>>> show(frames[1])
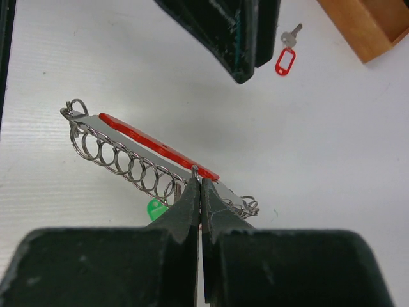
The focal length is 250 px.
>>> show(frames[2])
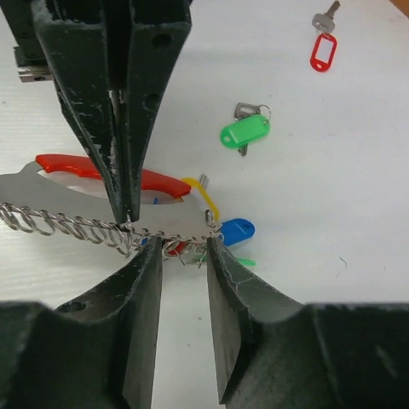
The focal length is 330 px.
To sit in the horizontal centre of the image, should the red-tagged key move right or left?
left
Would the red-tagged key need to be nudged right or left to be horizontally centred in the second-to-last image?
left
